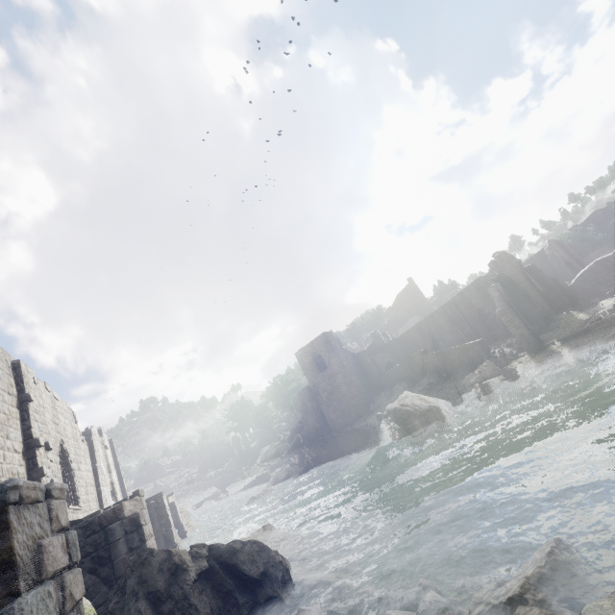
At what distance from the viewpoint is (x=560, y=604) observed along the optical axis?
4602 mm

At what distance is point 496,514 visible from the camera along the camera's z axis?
9109 mm

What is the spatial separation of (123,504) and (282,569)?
6.65 meters

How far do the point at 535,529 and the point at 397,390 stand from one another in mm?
27409

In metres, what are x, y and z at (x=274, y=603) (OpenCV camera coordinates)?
(-0.79, 7.05, 7.31)

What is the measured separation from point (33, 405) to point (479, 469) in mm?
18688

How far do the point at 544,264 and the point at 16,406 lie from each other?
48732mm

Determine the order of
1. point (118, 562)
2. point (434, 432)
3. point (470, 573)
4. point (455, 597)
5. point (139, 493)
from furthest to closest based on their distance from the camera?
point (434, 432) → point (139, 493) → point (118, 562) → point (470, 573) → point (455, 597)

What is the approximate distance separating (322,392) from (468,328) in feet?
64.5

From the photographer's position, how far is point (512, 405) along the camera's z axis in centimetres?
1777

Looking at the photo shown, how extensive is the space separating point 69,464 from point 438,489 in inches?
702

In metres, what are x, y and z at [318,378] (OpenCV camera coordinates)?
(1.46, 9.32, 40.56)

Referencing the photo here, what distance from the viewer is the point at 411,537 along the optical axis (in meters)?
9.70

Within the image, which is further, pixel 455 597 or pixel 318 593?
pixel 318 593

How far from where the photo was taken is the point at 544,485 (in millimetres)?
9531

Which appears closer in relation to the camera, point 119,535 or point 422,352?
point 119,535

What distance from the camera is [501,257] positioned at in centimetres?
2800

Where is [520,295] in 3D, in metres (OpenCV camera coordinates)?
(17.91, -1.01, 25.88)

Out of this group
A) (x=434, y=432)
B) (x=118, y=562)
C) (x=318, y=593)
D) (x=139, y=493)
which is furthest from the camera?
(x=434, y=432)

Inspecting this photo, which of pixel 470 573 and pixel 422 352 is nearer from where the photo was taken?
pixel 470 573

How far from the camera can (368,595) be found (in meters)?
6.73

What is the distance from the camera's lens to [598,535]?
6242 millimetres

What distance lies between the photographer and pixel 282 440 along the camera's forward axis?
4766 centimetres
